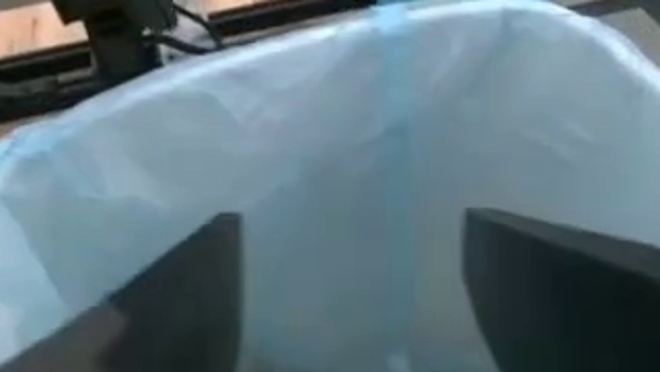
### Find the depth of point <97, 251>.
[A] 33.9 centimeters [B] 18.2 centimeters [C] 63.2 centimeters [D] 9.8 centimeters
B

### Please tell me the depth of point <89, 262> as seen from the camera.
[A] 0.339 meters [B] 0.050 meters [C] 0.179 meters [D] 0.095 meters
C

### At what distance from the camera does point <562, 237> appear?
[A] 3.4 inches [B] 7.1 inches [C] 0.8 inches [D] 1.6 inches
A

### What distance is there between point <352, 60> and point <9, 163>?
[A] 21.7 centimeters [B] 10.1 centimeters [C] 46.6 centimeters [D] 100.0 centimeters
B

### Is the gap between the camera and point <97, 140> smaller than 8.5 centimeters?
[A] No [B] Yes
A

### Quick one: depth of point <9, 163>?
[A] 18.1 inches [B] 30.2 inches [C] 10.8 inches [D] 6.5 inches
D

